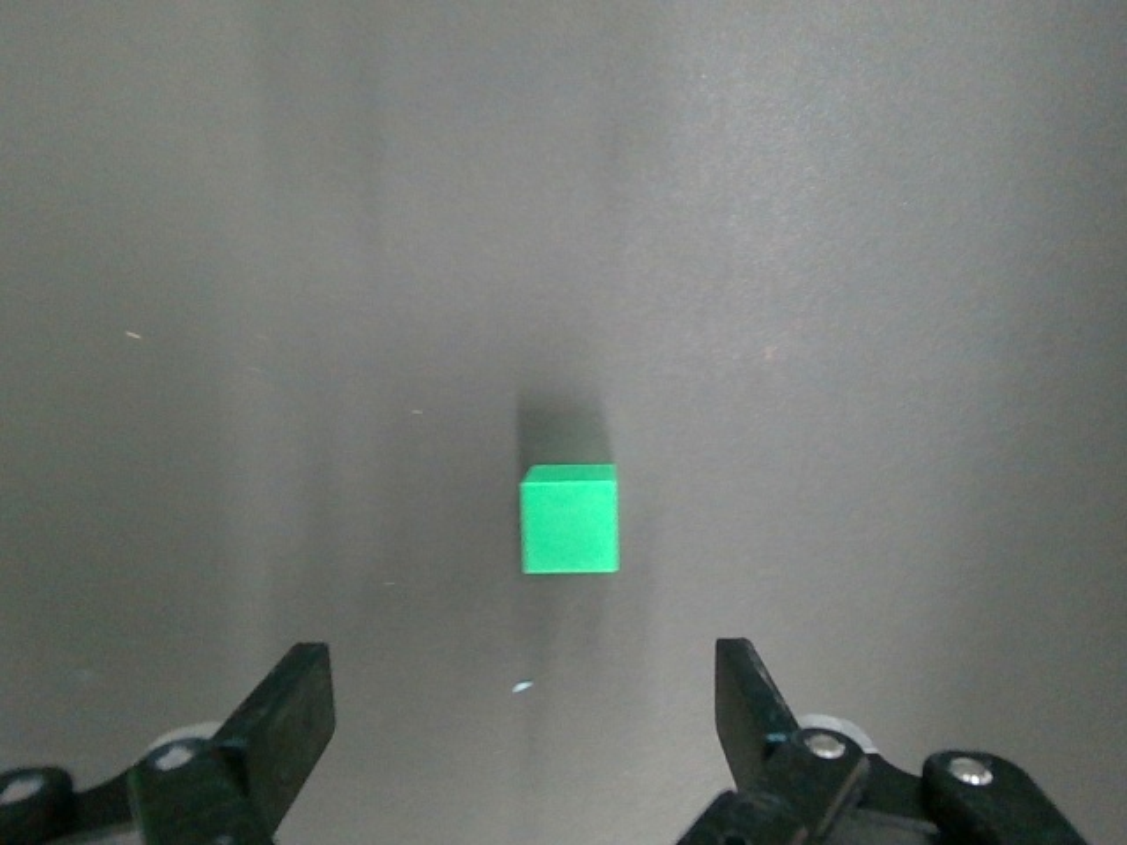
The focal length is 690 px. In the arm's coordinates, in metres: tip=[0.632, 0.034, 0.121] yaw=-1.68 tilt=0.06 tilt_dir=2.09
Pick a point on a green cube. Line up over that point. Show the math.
Green cube: pixel (569, 500)
Where the gripper would land: (552, 568)
Offset right in the picture ≈ 0.007 m
Offset up in the picture ≈ 0.026 m
Picture right, in the arm's axes = (cos(yaw), sin(yaw)) = (cos(-1.68), sin(-1.68)) = (-0.109, -0.994)
Picture up, in the arm's axes = (-sin(yaw), cos(yaw)) = (0.994, -0.109)
Move = offset right * picture right + offset up * picture up = 0.007 * (-0.109, -0.994) + 0.026 * (0.994, -0.109) = (0.025, -0.010) m
New position = tip + move = (0.632, 0.034) + (0.025, -0.010) = (0.657, 0.024) m
Distance to move = sqrt(0.025^2 + (-0.010)^2) = 0.027 m
Already lined up (within 0.02 m)? 0.027 >= 0.02, so no
